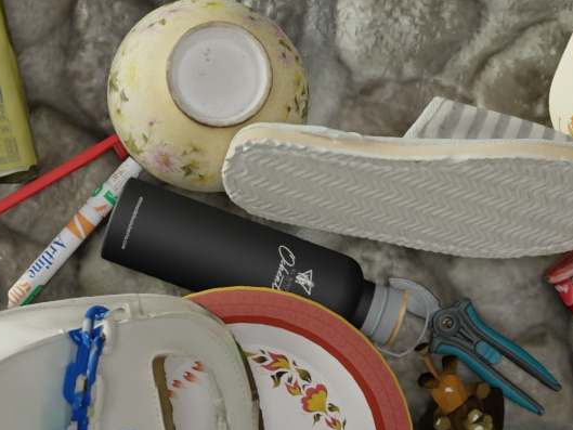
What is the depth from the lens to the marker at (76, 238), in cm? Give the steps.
Edges: (136, 162), (9, 308)
Real size across the view: about 13.9 cm
Apparent size = sqrt((136 - 9)^2 + (308 - 162)^2) = 194 px
Focal length: about 990 px
Distance = focal length * real size / apparent size = 990 * 13.9 / 194 = 70.9 cm
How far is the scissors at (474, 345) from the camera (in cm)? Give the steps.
Edges: (392, 277), (543, 411)
Real size across the view: about 14.7 cm
Apparent size = sqrt((543 - 392)^2 + (411 - 277)^2) = 202 px
Distance = focal length * real size / apparent size = 990 * 14.7 / 202 = 72.0 cm
